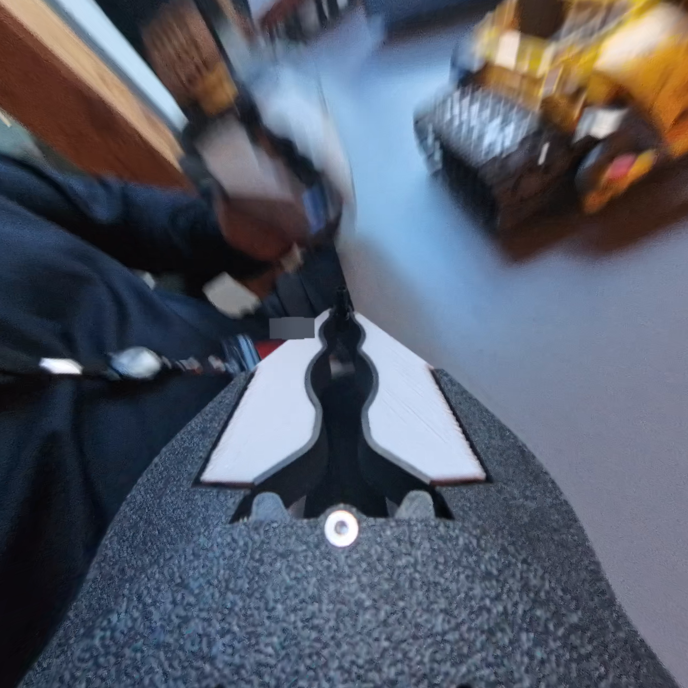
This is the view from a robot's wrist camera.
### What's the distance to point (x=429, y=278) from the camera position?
202 millimetres

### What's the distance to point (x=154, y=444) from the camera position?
204 millimetres

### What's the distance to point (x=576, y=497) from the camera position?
121 millimetres

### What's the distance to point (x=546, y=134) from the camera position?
148 millimetres

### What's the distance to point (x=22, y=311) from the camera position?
193 millimetres

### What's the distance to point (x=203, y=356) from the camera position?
262 millimetres

